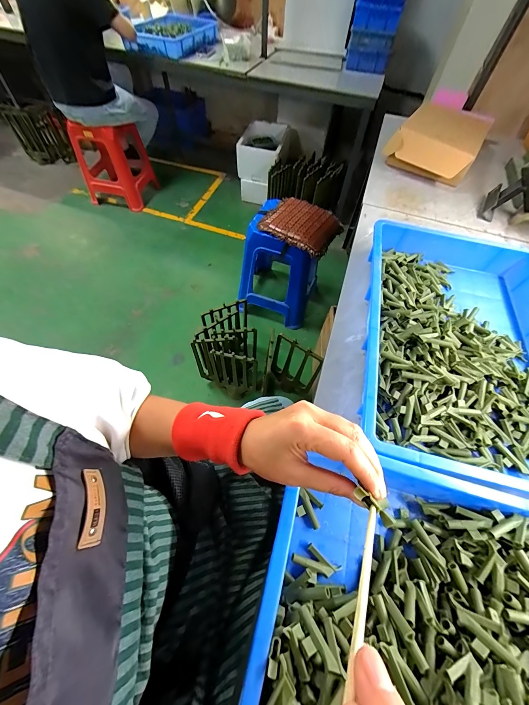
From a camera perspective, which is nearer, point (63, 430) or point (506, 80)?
point (63, 430)

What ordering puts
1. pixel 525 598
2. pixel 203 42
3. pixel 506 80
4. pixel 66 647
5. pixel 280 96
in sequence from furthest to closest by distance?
pixel 280 96 > pixel 203 42 > pixel 506 80 > pixel 525 598 > pixel 66 647

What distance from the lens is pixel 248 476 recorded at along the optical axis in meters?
0.55

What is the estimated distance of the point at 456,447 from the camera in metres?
0.43

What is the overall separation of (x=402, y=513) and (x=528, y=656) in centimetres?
15.5

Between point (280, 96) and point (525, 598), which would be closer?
point (525, 598)

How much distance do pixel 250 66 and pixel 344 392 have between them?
1778 mm

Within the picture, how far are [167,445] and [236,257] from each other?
1.49 metres

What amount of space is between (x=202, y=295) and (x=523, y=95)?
5.313 feet

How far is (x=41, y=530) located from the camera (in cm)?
19.2

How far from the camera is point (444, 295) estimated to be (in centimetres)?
61.3

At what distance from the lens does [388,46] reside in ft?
4.62

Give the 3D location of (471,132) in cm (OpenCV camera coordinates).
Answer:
(70.4, -74.7, 91.5)

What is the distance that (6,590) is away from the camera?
0.16 metres

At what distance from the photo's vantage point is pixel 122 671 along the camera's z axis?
0.21 m

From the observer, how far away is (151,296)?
1.49 metres

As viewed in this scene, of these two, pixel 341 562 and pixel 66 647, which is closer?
pixel 66 647

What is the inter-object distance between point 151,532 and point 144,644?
0.313ft

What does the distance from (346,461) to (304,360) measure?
839 millimetres

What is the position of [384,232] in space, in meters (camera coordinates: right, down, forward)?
(0.292, -0.291, 0.653)

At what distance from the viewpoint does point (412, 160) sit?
0.90 meters

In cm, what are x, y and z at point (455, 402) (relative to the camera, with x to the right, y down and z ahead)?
(32.2, 8.5, 45.4)

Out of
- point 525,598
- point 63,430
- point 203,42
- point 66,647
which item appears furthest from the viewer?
point 203,42
